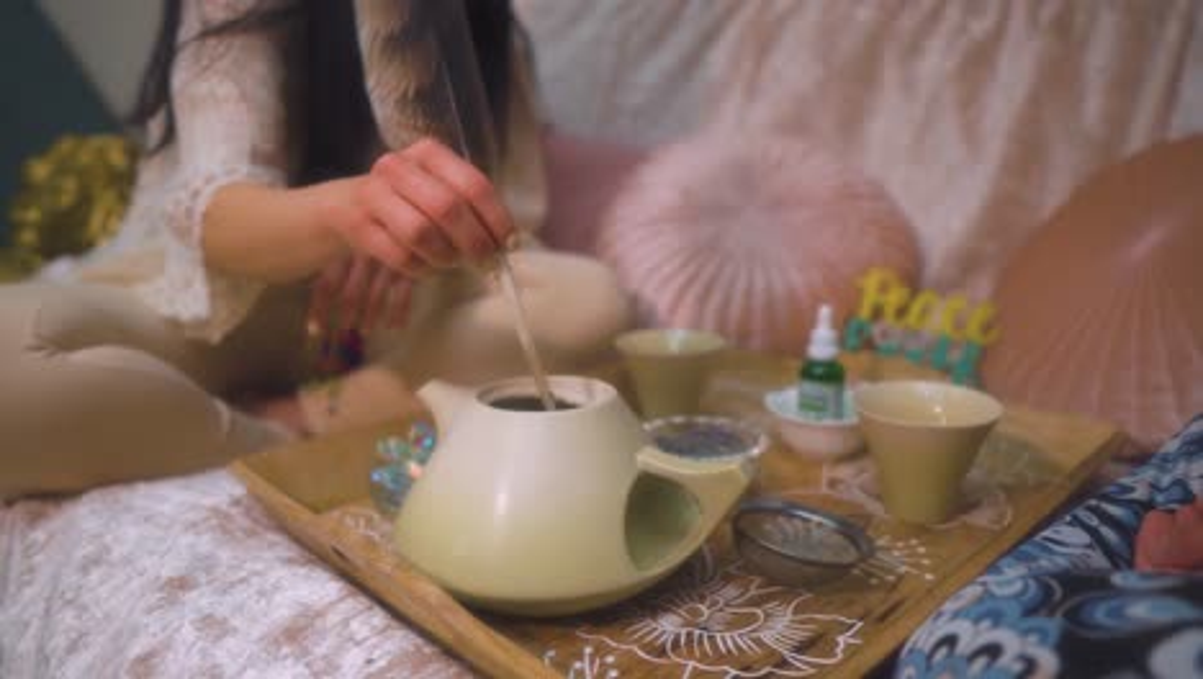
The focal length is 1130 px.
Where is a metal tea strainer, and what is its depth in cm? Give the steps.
Location: (798, 541)
Edge pixels: (733, 528), (872, 554)
Apparent span = √((872 − 733)² + (554 − 528)²) = 141 px
Real span ≈ 8.3 cm
Depth = focal length × real span / apparent span = 1130 × 8.3 / 141 = 66.5 cm
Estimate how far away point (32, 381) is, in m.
0.796
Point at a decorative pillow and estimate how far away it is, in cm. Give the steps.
Location: (749, 237)
Edge pixels: (597, 235), (913, 237)
Apparent span = √((913 − 597)² + (237 − 235)²) = 316 px
Real span ≈ 31.7 cm
Depth = focal length × real span / apparent span = 1130 × 31.7 / 316 = 113.4 cm
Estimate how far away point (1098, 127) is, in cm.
104.0
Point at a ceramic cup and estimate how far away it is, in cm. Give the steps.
Location: (924, 443)
Edge pixels: (921, 523), (926, 381)
Apparent span = √((926 − 921)² + (523 − 381)²) = 142 px
Real span ≈ 8.8 cm
Depth = focal length × real span / apparent span = 1130 × 8.8 / 142 = 70.0 cm
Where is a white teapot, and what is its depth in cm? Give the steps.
Location: (553, 500)
Edge pixels: (409, 495), (733, 502)
Apparent span = √((733 − 409)² + (502 − 495)²) = 324 px
Real span ≈ 17.0 cm
Depth = focal length × real span / apparent span = 1130 × 17.0 / 324 = 59.3 cm
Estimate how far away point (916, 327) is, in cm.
107.9
